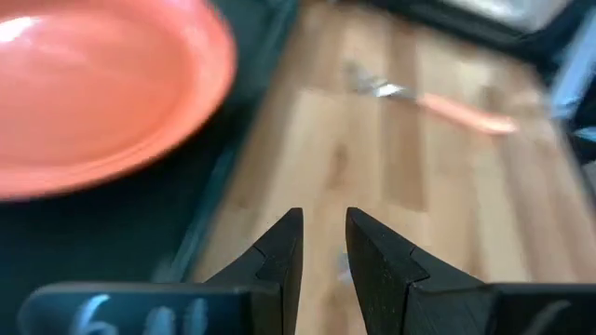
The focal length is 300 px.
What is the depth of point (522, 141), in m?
0.338
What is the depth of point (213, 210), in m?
0.189
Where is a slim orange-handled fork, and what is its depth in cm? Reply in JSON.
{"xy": [491, 124], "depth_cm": 33.6}
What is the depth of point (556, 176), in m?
0.319
